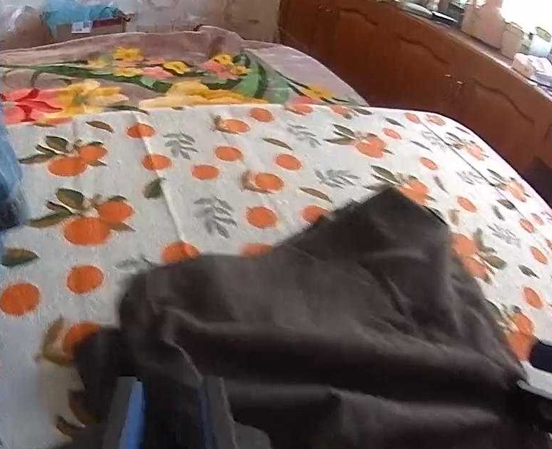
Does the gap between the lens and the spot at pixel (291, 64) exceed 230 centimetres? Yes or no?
No
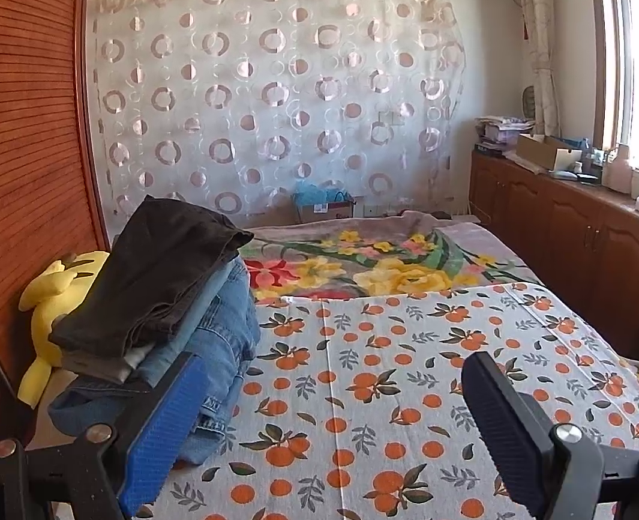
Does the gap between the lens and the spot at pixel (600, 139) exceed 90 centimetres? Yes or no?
Yes
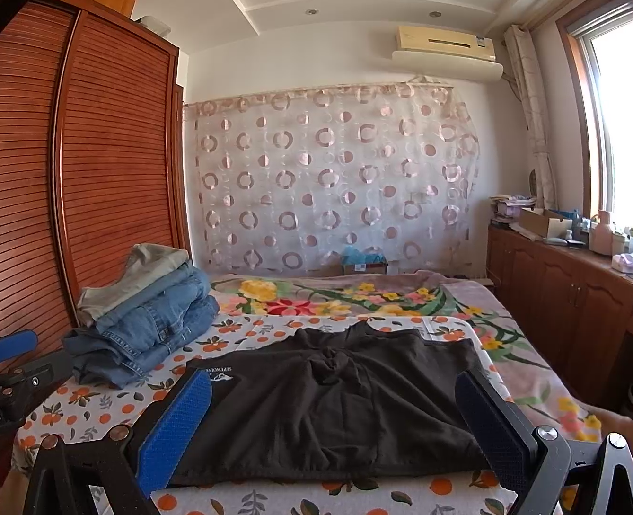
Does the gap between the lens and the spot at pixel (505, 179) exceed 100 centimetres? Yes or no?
Yes
